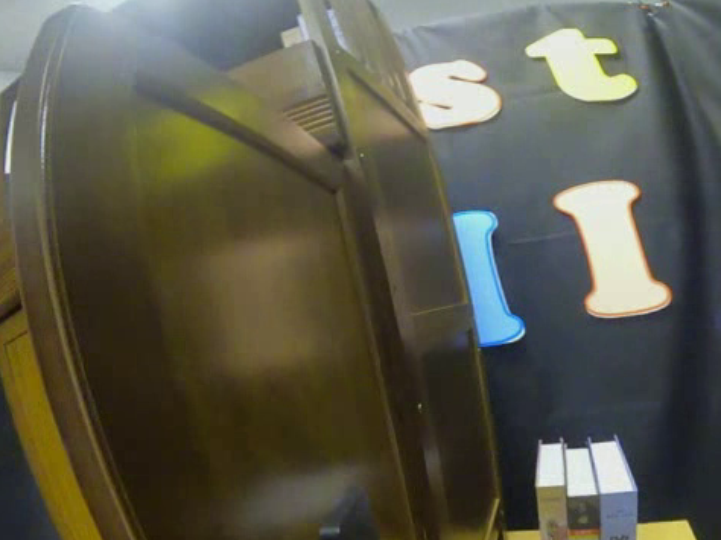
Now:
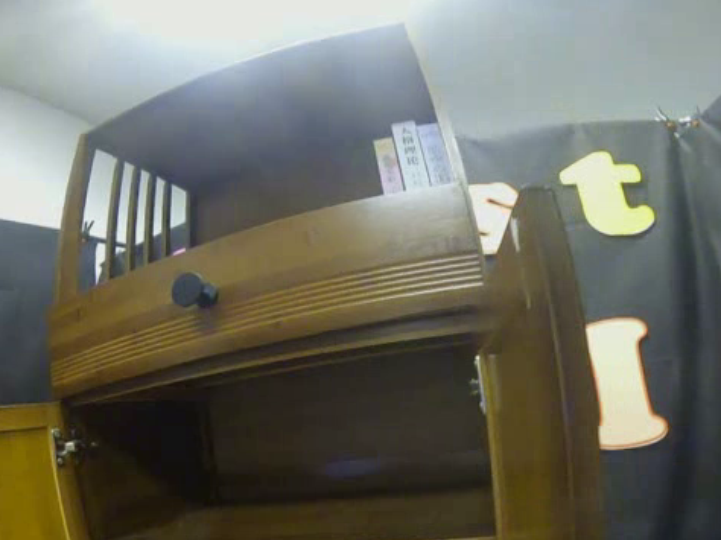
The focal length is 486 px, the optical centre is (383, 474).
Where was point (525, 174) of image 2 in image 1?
[486, 51]
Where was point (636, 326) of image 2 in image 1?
[626, 188]
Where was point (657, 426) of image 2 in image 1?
[659, 294]
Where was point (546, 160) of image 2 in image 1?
[510, 38]
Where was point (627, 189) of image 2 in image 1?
[603, 60]
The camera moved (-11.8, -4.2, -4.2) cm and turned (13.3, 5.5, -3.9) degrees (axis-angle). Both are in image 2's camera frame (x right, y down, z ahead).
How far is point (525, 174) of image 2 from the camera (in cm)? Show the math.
Match in image 1: (486, 51)
Lens distortion: too large to triangulate
Depth: about 93.4 cm
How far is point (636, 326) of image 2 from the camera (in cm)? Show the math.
Match in image 1: (626, 188)
Lens distortion: too large to triangulate
Depth: about 91.0 cm
